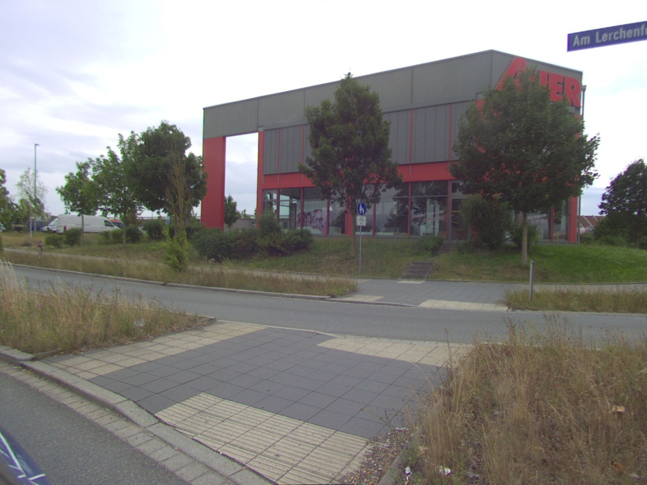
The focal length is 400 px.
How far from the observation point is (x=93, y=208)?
92.1 feet

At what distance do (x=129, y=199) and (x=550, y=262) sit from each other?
2600 centimetres

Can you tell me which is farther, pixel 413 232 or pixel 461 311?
pixel 413 232

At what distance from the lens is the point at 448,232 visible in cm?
2417

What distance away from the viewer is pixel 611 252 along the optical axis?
20233 millimetres

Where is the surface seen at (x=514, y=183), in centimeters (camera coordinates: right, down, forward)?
(733, -220, 1552)

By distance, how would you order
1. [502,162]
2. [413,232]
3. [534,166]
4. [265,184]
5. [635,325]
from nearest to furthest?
1. [635,325]
2. [534,166]
3. [502,162]
4. [413,232]
5. [265,184]

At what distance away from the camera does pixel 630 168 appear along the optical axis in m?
39.8

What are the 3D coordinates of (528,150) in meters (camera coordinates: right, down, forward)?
(7.61, -3.33, 14.93)

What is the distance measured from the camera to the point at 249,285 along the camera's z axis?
42.5 feet

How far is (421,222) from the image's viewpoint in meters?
28.7

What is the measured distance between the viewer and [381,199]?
20818 millimetres

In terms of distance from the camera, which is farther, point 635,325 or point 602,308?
point 602,308

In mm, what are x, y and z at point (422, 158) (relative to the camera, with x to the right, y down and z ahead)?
(6114, -5056, 24979)

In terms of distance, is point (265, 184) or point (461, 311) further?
point (265, 184)

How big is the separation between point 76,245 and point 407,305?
105 feet

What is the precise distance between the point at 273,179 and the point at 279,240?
32.3 feet

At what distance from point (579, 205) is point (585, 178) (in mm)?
12357

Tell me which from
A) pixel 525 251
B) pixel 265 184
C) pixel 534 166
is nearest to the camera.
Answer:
pixel 534 166

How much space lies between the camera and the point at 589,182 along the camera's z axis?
618 inches

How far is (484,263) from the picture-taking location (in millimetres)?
17801

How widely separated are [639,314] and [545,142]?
8023 mm

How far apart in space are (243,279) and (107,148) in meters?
20.2
